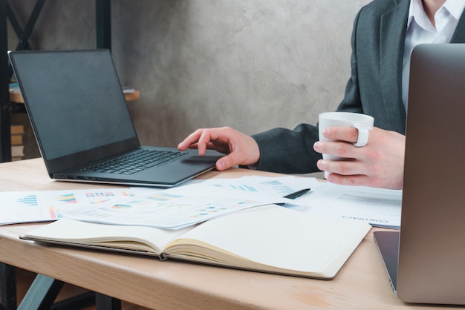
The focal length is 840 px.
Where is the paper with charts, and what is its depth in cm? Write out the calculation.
Location: (171, 207)
Edges: (65, 216), (282, 198)
Apparent span = √((282 - 65)² + (216 - 198)²) = 218 px
Physical span ≈ 28.2 cm
Depth = focal length · physical span / apparent span = 840 · 28.2 / 218 = 108.7 cm
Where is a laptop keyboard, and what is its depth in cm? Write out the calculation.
Location: (134, 162)
Edges: (81, 170), (186, 153)
Apparent span = √((186 - 81)² + (170 - 153)²) = 106 px
Physical span ≈ 17.7 cm
Depth = focal length · physical span / apparent span = 840 · 17.7 / 106 = 140.3 cm
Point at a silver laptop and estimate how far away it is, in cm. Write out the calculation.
Location: (93, 122)
Edges: (9, 54), (175, 185)
Apparent span = √((175 - 9)² + (185 - 54)²) = 211 px
Physical span ≈ 34.7 cm
Depth = focal length · physical span / apparent span = 840 · 34.7 / 211 = 138.1 cm
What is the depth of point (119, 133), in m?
1.504
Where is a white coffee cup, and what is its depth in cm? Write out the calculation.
Location: (345, 121)
Edges: (319, 133), (374, 121)
Apparent span = √((374 - 319)² + (133 - 121)²) = 56 px
Physical span ≈ 7.5 cm
Depth = focal length · physical span / apparent span = 840 · 7.5 / 56 = 112.5 cm
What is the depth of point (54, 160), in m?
1.303
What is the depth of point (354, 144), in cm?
112.9
